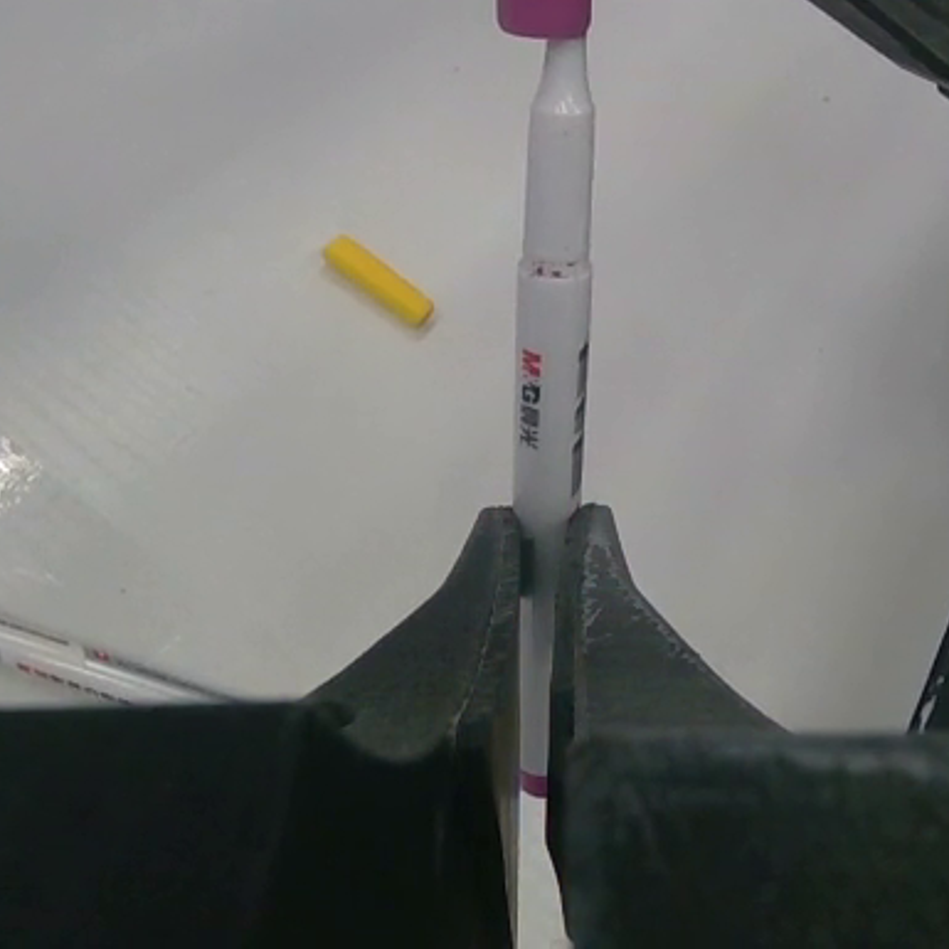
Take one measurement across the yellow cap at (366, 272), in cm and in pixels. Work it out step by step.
True span ≈ 4.3 cm
Opposite edges: (329, 244), (428, 318)
Apparent span = sqrt((428 - 329)^2 + (318 - 244)^2) = 124 px
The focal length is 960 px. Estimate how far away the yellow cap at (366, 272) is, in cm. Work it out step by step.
Distance = focal length * true span / apparent span = 960 * 4.3 / 124 = 33.3 cm
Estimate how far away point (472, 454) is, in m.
0.328
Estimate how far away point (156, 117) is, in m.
0.336
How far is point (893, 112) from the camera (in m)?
0.520
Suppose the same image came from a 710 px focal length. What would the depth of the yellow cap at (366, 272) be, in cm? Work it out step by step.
Distance = focal length * true span / apparent span = 710 * 4.3 / 124 = 24.6 cm
